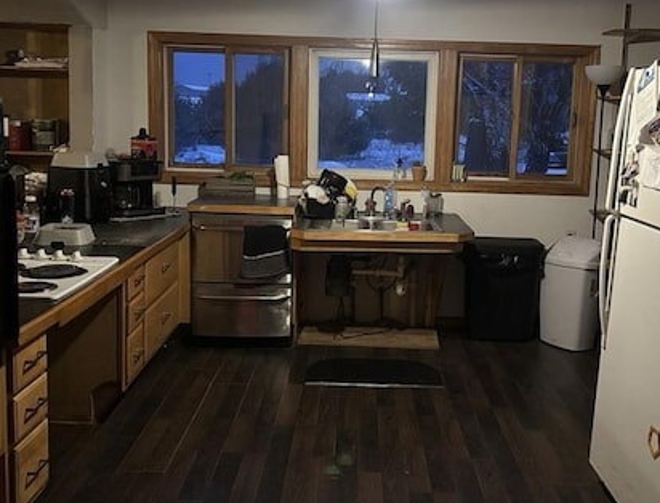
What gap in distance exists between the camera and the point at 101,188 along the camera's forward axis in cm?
409

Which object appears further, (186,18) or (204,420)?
(186,18)

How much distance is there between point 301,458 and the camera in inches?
118

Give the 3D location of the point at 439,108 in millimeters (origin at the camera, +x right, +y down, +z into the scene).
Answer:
(749, -978, 4706)

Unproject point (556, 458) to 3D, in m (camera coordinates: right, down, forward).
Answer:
(0.98, 0.90, 3.03)

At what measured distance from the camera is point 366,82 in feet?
15.6

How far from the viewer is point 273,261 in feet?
13.7

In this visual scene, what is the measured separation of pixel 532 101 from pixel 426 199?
3.35 feet

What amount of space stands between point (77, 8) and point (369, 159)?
6.79 ft

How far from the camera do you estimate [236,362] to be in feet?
13.7

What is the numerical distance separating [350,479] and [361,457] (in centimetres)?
19

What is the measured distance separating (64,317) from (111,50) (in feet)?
8.70

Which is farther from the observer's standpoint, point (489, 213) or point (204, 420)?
point (489, 213)

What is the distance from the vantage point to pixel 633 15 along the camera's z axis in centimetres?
449

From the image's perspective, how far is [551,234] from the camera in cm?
482

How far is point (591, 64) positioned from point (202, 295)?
297cm

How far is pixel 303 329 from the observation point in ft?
15.7

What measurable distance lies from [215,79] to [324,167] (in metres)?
0.96

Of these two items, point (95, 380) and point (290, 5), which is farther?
point (290, 5)

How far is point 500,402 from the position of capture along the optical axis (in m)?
3.62

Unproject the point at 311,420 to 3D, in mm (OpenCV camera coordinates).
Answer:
(-85, 803, 3371)
